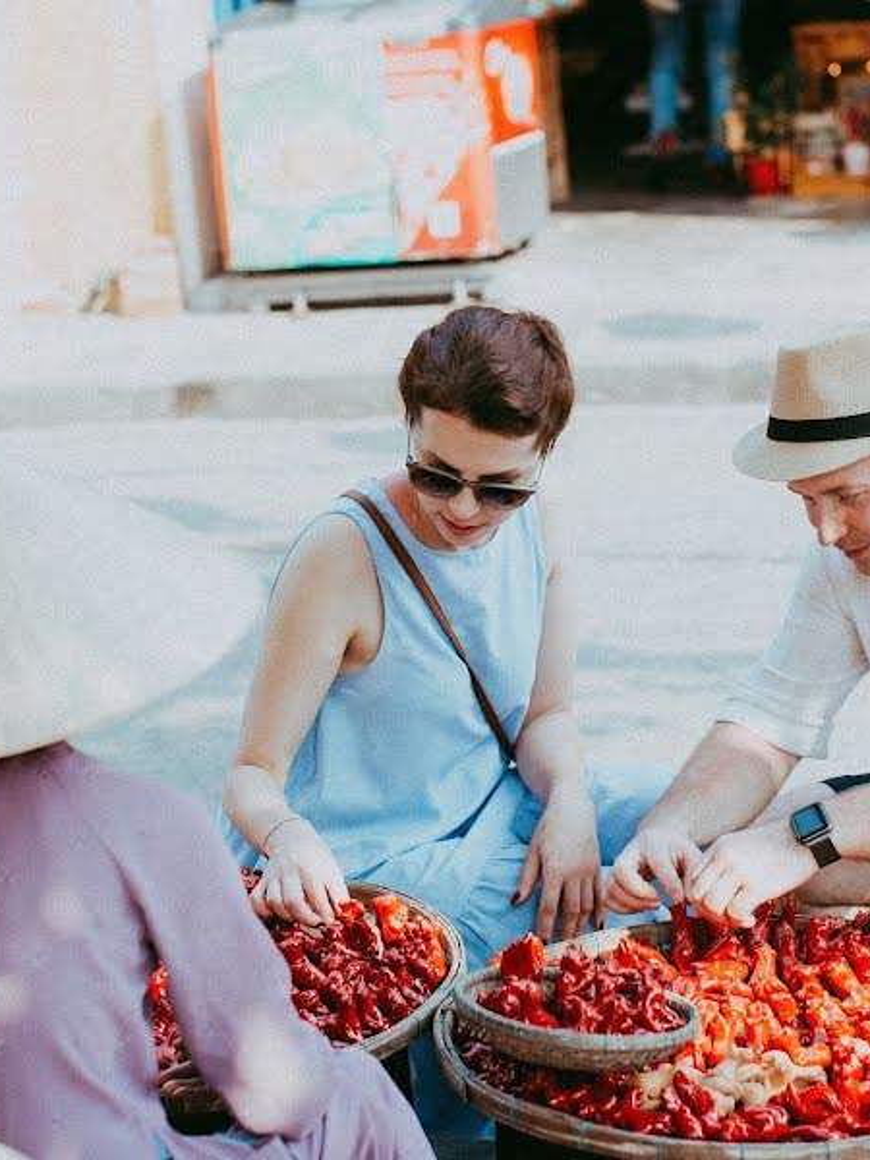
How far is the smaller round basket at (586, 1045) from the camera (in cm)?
297.3
